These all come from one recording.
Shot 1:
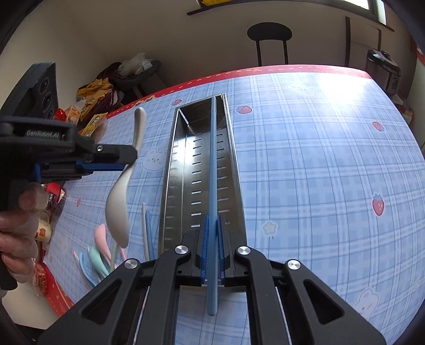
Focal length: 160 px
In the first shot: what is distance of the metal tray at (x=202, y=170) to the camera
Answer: 237 mm
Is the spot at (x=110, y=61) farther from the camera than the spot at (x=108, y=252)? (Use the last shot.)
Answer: Yep
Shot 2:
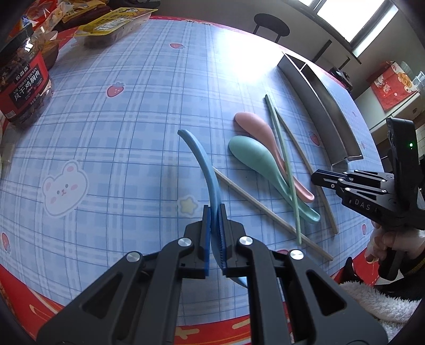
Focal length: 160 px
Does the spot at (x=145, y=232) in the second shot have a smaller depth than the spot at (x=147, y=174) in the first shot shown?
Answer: Yep
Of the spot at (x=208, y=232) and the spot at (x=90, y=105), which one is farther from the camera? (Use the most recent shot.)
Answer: The spot at (x=90, y=105)
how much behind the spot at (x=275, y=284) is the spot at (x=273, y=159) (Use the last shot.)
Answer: 132 mm
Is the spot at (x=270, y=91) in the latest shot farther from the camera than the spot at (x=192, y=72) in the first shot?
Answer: Nope
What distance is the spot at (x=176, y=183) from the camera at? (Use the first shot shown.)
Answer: 223 mm
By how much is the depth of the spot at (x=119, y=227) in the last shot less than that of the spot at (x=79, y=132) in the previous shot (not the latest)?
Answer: 483 mm
